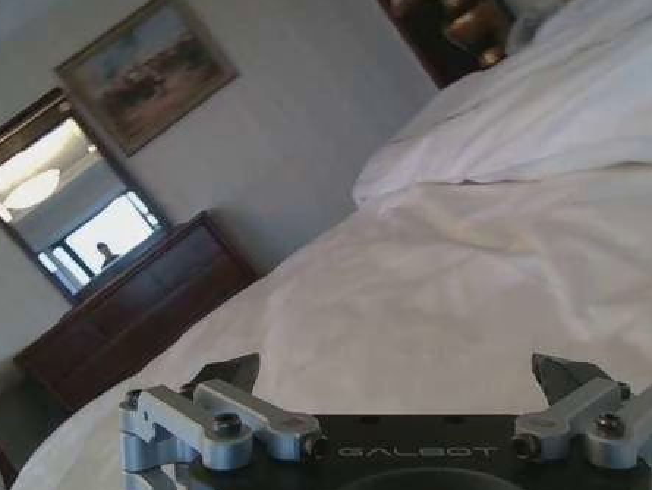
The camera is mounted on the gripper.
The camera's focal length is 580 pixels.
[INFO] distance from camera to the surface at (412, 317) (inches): 21.4
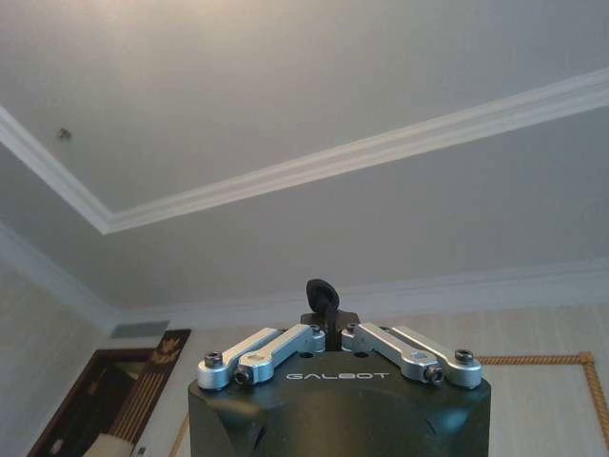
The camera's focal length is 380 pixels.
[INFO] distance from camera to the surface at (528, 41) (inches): 55.7
